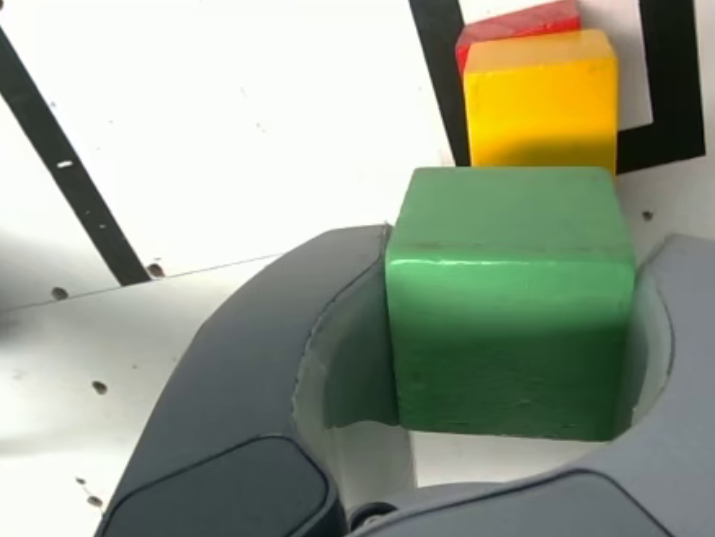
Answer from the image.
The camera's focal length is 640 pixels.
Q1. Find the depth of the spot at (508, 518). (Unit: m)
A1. approximately 0.058 meters

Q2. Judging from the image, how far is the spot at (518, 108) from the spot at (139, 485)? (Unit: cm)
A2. approximately 13.7 centimeters

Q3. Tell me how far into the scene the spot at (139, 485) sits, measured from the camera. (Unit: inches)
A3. approximately 2.8 inches

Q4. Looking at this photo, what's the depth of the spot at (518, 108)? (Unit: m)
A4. approximately 0.170 meters

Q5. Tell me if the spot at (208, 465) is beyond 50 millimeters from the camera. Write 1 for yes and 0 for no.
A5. 1

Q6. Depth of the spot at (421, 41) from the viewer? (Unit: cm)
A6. approximately 24.5 centimeters

